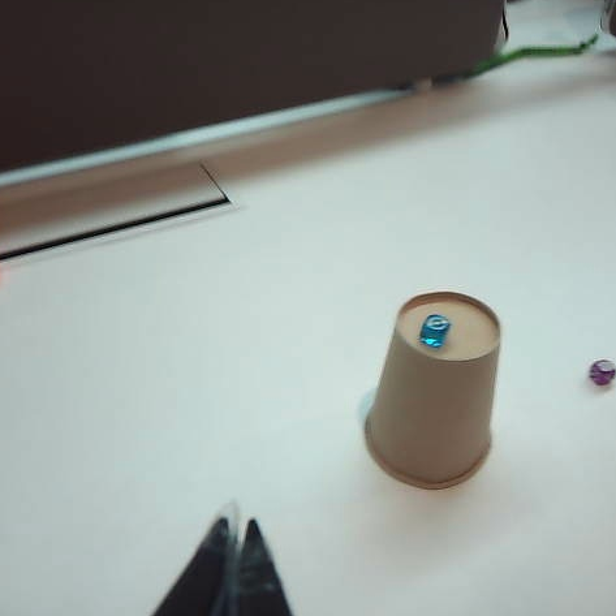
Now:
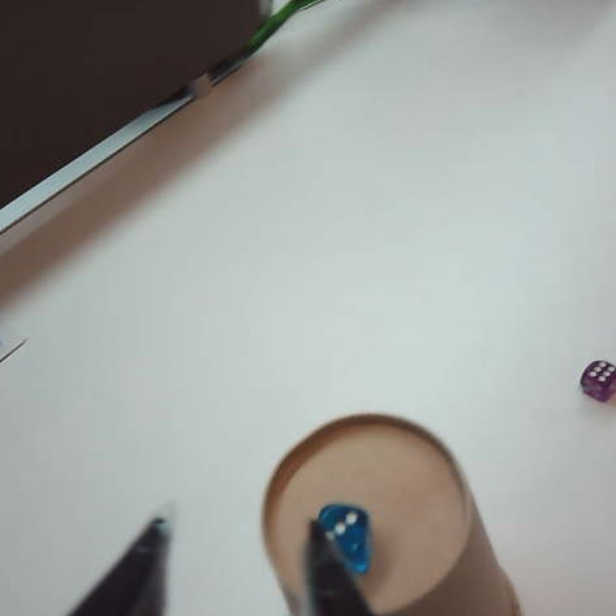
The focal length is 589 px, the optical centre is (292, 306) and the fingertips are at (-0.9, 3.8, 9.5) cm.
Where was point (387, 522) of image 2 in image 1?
[455, 337]
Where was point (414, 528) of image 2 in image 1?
[467, 343]
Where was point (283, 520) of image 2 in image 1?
[411, 313]
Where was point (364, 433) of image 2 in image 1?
[462, 304]
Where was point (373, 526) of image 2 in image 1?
[449, 334]
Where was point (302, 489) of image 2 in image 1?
[425, 309]
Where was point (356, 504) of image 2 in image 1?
[448, 319]
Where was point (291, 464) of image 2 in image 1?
[423, 300]
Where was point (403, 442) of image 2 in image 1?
[479, 314]
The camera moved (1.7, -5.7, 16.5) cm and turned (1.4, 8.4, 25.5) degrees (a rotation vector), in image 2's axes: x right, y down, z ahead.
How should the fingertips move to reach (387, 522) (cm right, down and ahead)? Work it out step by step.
Same point in image 1: (455, 337)
Lens distortion: small
With the camera's turn undone = (455, 337) rotated by (-1.4, -8.4, -25.5) degrees = (368, 297)
Disparity in y = 297 - 522 = -225 px
Pixels from centre = 297 - 306 = -9 px
Depth = (focal length * move down - pixels from centre * move ahead) / disparity = (589 * (-5.7) - (-9) * 16.5) / (-225) = (-3357.3 - (-148.5)) / (-225) = -3208.8 / (-225) = 14.3 cm
Right of the camera = (x - centre x) * depth / focal length = (387 - 292) * 14.3 / 589 = 2.3 cm
Down from the camera = (y - centre y) * depth / focal length = (522 - 306) * 14.3 / 589 = 5.2 cm
Offset = (right, down, depth) - fingertips = (2.3, 5.2, 14.3) - (-0.9, 3.8, 9.5) = (3.2, 1.4, 4.8) cm
Between the fingers? no
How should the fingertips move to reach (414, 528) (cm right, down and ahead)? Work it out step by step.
Same point in image 1: (467, 343)
Lens distortion: small
With the camera's turn undone = (467, 343) rotated by (-1.4, -8.4, -25.5) degrees = (381, 298)
Disparity in y = 298 - 528 = -230 px
Pixels from centre = 298 - 306 = -8 px
Depth = (focal length * move down - pixels from centre * move ahead) / disparity = (589 * (-5.7) - (-8) * 16.5) / (-230) = (-3357.3 - (-132)) / (-230) = -3225.3 / (-230) = 14.0 cm
Right of the camera = (x - centre x) * depth / focal length = (414 - 292) * 14.0 / 589 = 2.9 cm
Down from the camera = (y - centre y) * depth / focal length = (528 - 306) * 14.0 / 589 = 5.3 cm
Offset = (right, down, depth) - fingertips = (2.9, 5.3, 14.0) - (-0.9, 3.8, 9.5) = (3.8, 1.5, 4.5) cm
Between the fingers? no
